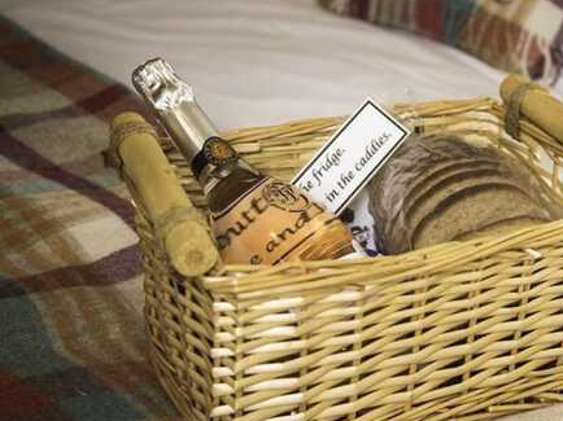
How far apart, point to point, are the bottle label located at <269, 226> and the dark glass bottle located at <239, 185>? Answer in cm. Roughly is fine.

6 centimeters

